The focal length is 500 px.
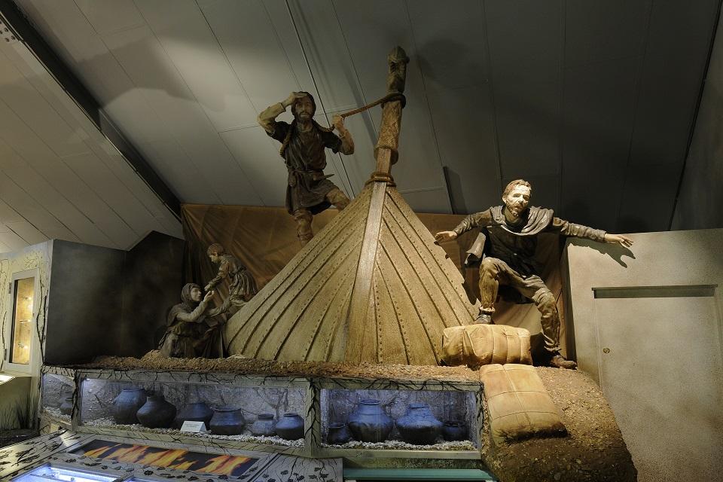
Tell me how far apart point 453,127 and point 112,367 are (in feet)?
9.96

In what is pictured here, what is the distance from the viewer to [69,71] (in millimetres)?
4512

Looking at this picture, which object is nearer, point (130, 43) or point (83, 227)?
point (130, 43)

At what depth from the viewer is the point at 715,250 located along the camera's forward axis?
2.58m

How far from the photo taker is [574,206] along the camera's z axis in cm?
432

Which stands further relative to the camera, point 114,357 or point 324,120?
point 324,120

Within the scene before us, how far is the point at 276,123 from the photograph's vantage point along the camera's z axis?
146 inches

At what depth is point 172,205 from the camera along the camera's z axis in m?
5.37

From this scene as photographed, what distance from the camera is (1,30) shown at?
4.01 metres

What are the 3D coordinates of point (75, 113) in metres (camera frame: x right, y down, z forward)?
(-2.64, -1.18, 4.60)

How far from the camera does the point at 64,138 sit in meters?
4.70

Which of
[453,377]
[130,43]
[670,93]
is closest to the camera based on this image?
[453,377]

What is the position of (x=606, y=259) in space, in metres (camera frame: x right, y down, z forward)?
(1.37, 0.10, 2.79)

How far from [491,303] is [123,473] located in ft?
6.86

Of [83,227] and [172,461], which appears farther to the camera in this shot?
[83,227]

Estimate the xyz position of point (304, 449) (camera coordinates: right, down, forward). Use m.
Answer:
(-0.26, 0.95, 2.26)

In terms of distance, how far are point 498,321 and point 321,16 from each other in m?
2.77

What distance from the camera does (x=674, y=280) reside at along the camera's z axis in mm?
2627

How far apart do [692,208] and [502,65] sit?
1740mm

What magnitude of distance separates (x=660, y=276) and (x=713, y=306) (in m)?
0.28

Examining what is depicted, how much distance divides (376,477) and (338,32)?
10.3ft

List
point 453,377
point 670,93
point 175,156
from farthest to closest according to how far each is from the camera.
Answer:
point 175,156, point 670,93, point 453,377

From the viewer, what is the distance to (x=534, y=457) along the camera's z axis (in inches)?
79.0
